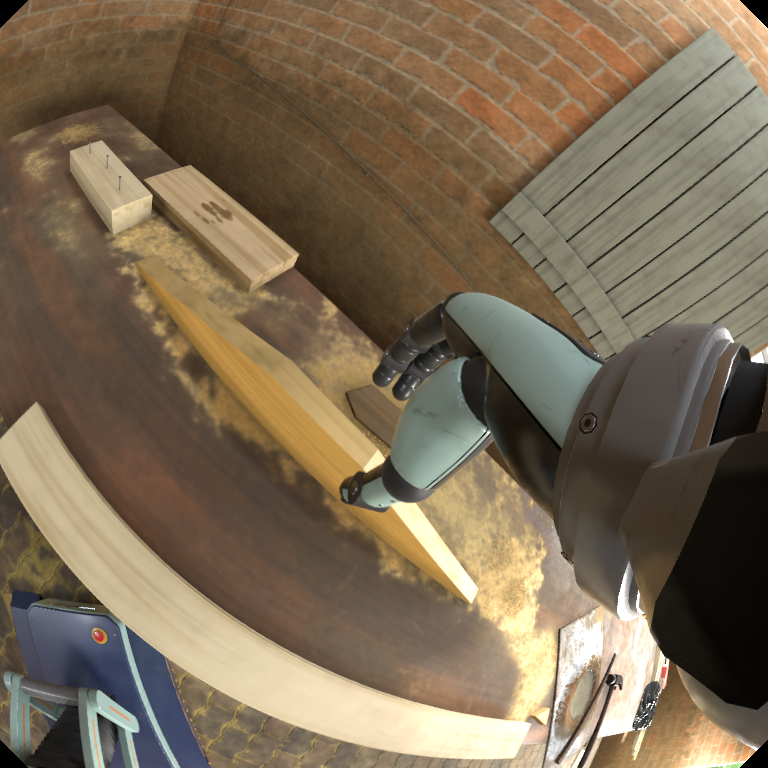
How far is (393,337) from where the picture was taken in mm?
1310

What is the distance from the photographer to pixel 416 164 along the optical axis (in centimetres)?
82.2

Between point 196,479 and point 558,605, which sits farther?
point 558,605

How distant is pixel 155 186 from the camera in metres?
0.34

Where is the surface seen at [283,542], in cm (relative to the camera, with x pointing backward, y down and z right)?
(-28.4, 16.2, -10.3)

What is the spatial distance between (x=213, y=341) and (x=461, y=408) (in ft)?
0.92

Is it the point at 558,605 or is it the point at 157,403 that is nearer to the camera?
the point at 157,403

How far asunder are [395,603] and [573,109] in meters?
1.12

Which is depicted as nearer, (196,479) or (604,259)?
(196,479)

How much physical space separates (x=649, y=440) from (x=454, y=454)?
0.06m

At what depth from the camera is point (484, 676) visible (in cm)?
30.6

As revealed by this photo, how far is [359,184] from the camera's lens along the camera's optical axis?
3.109ft

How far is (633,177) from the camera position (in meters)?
0.52

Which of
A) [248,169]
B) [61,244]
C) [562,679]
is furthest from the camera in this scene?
[248,169]

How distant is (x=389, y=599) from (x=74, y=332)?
0.48 metres

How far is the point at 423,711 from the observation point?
0.23 meters

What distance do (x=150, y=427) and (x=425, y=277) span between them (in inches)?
39.11

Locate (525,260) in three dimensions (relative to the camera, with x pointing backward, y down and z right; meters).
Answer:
(-0.844, -0.376, 0.431)

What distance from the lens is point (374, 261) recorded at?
1124 mm

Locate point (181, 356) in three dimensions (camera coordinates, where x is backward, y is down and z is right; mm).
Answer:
(-307, -31, -230)

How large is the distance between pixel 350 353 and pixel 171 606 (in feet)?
1.24

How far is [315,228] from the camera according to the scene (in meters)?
1.14

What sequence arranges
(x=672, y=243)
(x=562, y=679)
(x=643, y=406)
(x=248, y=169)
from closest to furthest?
(x=643, y=406) → (x=562, y=679) → (x=672, y=243) → (x=248, y=169)
